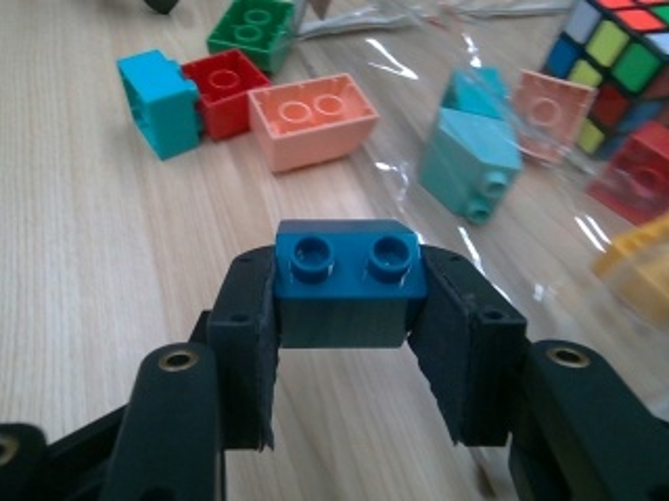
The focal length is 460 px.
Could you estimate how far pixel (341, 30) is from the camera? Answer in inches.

approximately 10.4 inches

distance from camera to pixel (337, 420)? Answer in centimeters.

approximately 14.4 centimeters

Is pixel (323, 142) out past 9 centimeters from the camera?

yes

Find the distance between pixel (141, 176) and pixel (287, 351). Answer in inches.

approximately 3.9 inches

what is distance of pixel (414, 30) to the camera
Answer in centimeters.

approximately 27.6 centimeters

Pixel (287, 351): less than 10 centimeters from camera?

no

